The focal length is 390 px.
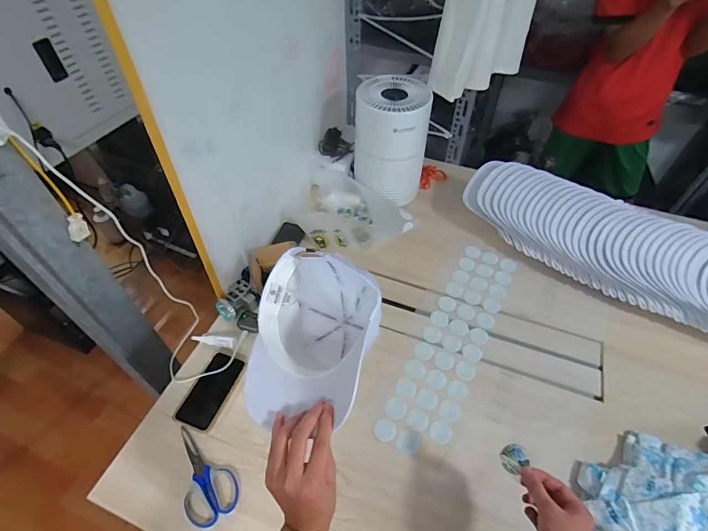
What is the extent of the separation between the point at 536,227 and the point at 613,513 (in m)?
0.58

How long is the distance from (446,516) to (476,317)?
1.373 feet

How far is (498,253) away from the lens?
1.03 meters

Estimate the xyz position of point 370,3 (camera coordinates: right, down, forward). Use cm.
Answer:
(4.3, -68.6, 102.1)

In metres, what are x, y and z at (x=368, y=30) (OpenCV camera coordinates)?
(0.041, -0.664, 1.101)

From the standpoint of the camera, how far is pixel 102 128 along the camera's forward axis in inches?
49.32

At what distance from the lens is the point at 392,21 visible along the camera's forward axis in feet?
3.38

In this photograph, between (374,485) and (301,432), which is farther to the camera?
(374,485)

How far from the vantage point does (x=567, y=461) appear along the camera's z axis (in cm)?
71.7

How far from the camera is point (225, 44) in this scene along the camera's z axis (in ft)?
2.34

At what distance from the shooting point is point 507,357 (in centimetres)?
84.9

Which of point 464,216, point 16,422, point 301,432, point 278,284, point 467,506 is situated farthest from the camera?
point 16,422

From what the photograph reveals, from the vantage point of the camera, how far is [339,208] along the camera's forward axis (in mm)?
1129

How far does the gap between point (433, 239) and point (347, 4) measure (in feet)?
2.23

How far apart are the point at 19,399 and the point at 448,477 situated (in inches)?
66.31

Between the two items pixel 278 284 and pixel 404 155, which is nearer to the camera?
pixel 278 284

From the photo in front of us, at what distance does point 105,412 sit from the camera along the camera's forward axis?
4.972 ft

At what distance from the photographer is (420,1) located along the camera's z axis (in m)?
0.97

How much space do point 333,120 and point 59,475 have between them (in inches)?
60.09

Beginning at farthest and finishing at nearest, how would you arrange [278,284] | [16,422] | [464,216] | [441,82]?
[16,422] → [464,216] → [441,82] → [278,284]

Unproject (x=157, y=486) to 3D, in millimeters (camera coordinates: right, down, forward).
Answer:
(-347, 390, 689)

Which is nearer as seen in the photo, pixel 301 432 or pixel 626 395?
pixel 301 432

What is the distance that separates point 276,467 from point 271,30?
804 millimetres
